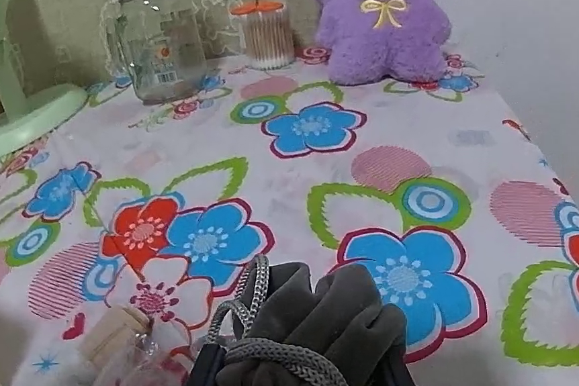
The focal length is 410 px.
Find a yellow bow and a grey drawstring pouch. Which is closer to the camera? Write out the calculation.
Yellow bow: pixel (397, 5), depth ≈ 33.4 cm
Grey drawstring pouch: pixel (296, 374), depth ≈ 9.6 cm
Comparison: 9.6 < 33.4
Closer to the camera: grey drawstring pouch
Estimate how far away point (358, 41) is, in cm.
34.9
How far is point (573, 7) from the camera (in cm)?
39.9
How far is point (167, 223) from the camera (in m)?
0.255
